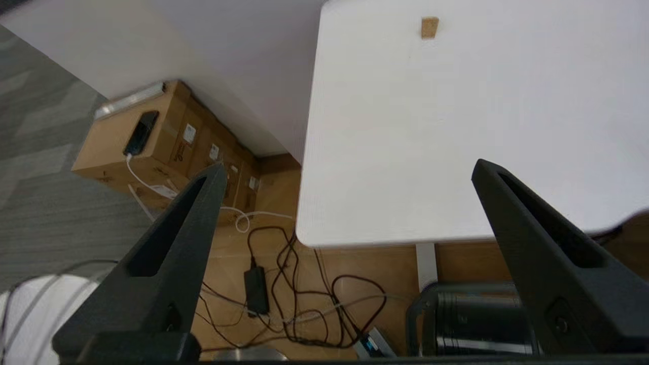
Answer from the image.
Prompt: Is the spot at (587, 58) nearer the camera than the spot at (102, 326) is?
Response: No.

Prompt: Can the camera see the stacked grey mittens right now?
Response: No.

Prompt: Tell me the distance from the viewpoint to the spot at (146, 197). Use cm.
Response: It's 128.4 centimeters away.

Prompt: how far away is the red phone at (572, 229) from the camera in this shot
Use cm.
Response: I can't tell, because I don't see any red phone.

